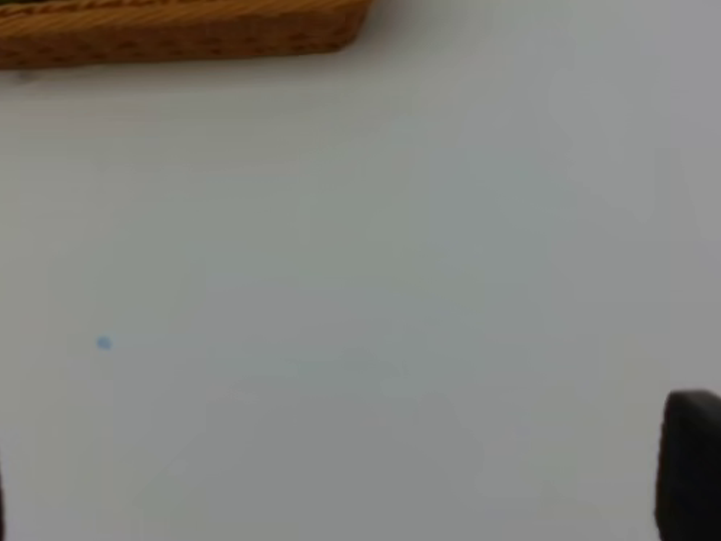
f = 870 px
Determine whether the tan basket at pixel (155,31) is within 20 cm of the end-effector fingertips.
no
